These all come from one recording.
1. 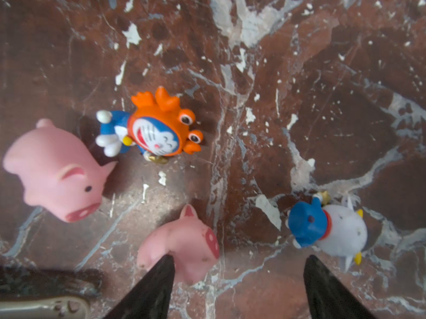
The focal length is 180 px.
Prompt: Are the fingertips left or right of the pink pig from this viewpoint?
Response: right

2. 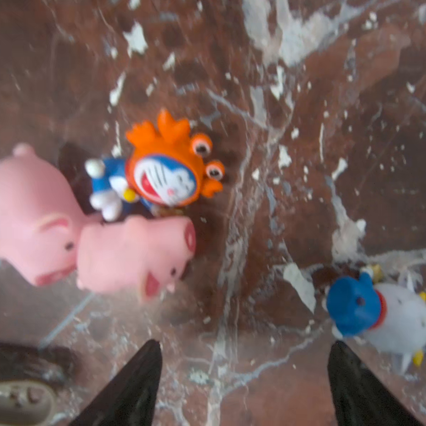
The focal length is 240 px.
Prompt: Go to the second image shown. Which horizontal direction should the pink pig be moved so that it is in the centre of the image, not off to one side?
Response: right

